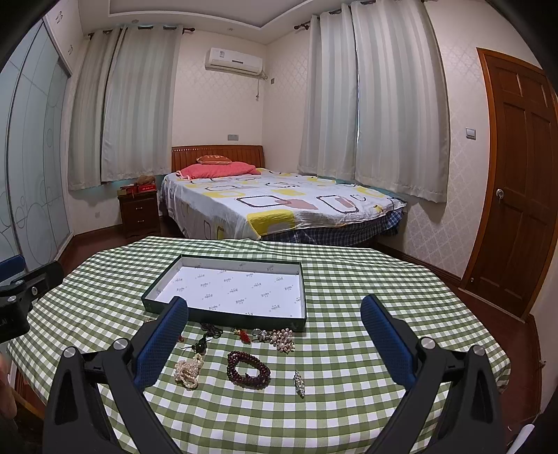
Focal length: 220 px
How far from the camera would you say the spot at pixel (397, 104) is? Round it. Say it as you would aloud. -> one hundred twenty-six centimetres
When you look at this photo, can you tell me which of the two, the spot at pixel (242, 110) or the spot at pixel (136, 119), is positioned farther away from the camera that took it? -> the spot at pixel (242, 110)
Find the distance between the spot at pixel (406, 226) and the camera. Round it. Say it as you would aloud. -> one hundred fifty-nine centimetres
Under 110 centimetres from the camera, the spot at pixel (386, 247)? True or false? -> false
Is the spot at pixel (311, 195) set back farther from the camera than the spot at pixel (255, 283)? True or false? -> true
